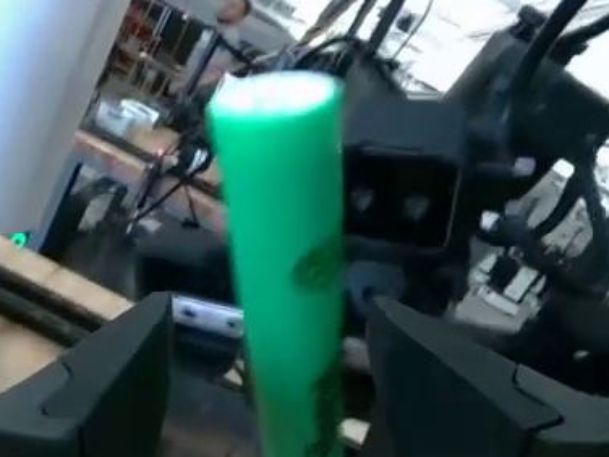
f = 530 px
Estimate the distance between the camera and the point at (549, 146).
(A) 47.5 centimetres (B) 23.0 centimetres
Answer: B
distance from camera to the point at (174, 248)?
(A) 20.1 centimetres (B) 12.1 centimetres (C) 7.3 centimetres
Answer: A
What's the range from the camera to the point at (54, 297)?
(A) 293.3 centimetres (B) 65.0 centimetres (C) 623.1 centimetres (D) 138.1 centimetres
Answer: B
